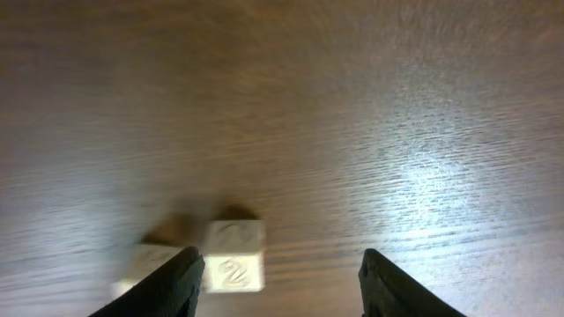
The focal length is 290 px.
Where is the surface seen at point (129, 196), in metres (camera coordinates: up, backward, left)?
(-0.024, -0.176, 0.093)

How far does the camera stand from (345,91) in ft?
0.494

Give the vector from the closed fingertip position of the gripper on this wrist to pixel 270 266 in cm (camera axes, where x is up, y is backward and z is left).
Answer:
(-4.3, -11.0, 0.7)

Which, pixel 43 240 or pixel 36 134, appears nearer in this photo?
pixel 36 134

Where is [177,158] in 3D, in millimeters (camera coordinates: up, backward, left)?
(-1, -166, 59)

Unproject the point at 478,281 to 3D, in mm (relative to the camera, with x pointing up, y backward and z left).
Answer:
(-95, -217, -152)

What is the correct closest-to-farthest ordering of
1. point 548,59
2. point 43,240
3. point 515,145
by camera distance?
point 548,59
point 515,145
point 43,240

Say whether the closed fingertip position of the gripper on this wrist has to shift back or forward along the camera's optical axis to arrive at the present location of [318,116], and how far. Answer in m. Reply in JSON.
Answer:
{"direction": "forward", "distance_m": 0.062}

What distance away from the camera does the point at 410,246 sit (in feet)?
0.655

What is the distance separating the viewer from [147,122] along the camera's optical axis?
155 millimetres

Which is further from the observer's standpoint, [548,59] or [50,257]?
[50,257]

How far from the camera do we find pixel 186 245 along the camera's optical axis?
19.5 cm

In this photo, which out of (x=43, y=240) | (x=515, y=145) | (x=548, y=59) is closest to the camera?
(x=548, y=59)

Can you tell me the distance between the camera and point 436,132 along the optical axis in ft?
0.532

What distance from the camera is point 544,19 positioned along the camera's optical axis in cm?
13.8

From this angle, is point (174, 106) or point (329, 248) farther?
point (329, 248)

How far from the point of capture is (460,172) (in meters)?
0.174

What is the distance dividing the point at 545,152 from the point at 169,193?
22.8 cm

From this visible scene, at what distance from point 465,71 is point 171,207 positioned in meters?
0.185

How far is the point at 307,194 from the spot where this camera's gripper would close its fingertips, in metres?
0.086

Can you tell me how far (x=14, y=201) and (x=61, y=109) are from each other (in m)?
0.076

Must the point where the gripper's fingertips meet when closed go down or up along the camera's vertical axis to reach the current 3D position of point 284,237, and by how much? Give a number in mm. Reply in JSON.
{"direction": "down", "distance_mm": 19}

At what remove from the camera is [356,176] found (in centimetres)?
17.3

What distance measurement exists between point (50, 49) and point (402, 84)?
0.177m

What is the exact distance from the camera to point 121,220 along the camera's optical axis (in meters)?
0.185

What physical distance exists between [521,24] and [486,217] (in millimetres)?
119

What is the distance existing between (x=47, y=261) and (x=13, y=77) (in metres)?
0.129
